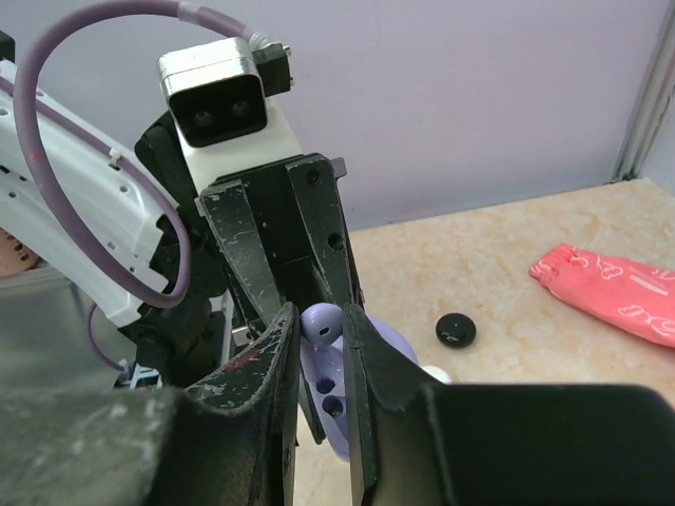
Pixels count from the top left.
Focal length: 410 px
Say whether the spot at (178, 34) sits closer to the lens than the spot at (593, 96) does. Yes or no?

Yes.

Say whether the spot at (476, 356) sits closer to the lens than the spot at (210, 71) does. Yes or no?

No.

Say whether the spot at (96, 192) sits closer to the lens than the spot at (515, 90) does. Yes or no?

Yes.

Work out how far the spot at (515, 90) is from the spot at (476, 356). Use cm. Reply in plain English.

The spot at (515, 90) and the spot at (476, 356) sit about 44.1 centimetres from each other.

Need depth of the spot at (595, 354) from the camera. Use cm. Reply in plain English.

The scene depth at the spot at (595, 354) is 47.9 centimetres.

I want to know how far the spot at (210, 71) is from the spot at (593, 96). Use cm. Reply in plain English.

Going straight from the spot at (210, 71) to the spot at (593, 96) covers 73.0 centimetres.

